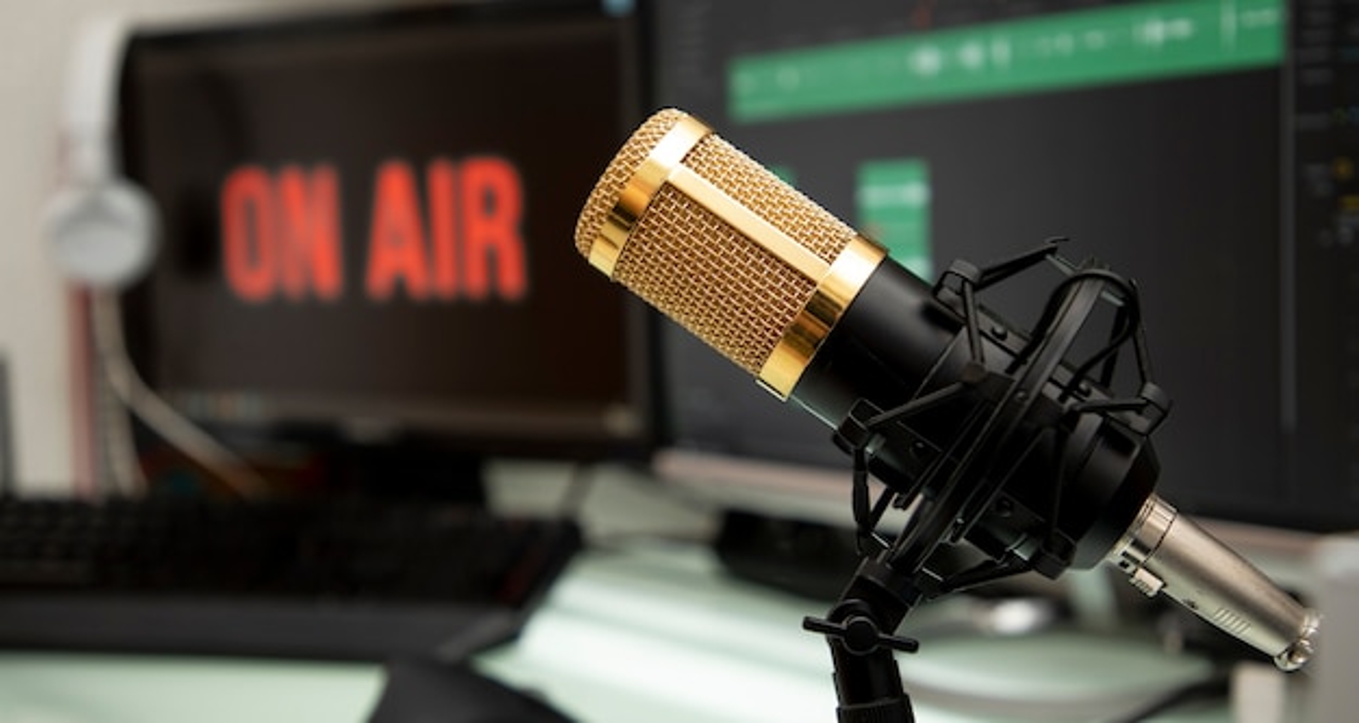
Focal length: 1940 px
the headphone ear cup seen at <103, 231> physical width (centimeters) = 6.6
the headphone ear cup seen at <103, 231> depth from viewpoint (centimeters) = 109.0
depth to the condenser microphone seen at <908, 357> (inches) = 22.6
